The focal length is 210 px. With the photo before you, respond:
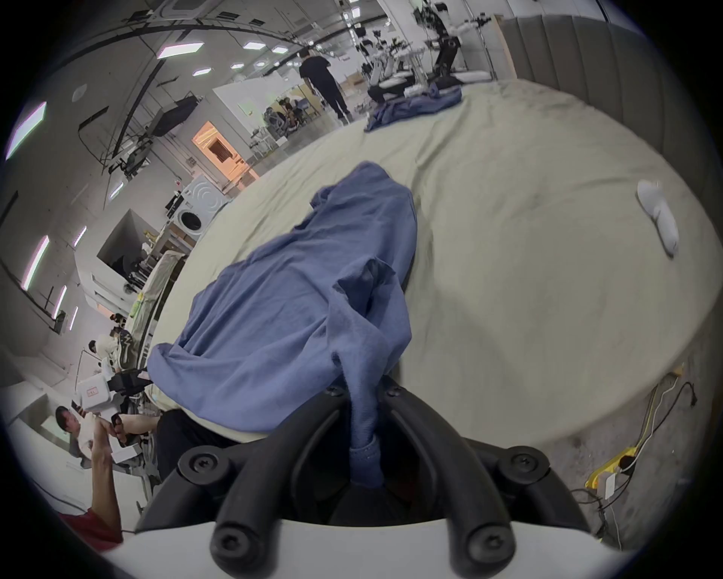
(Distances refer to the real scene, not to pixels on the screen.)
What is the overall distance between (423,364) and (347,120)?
13.815 ft

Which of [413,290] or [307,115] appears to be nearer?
[413,290]

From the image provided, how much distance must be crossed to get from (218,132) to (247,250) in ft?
25.630

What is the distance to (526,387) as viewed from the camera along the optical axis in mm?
124

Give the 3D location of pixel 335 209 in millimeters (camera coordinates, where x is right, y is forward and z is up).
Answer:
(-44, 347, 138)

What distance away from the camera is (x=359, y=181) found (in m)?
0.364

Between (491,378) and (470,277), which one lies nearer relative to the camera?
(491,378)

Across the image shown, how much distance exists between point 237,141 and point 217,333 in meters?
7.673

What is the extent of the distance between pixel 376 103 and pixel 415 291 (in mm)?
4260

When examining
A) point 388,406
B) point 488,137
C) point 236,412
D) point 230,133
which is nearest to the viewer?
point 388,406

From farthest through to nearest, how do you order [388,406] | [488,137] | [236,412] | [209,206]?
[209,206] > [488,137] > [236,412] > [388,406]

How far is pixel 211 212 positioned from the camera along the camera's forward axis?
2.322m

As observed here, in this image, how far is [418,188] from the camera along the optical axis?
0.303 meters

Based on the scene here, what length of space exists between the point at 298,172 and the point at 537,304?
76.2cm

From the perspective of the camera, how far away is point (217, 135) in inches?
188.19

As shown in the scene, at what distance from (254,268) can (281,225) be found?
13.6cm

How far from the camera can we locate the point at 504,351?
148mm

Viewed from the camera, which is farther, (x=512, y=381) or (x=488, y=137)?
(x=488, y=137)

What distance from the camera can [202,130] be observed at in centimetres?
439.1

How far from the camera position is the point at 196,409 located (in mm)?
232

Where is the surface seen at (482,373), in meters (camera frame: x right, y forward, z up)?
(0.098, 0.148, -0.068)

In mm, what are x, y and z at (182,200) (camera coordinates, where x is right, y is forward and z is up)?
(-2285, 1944, 1137)

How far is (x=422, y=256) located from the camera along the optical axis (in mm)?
235
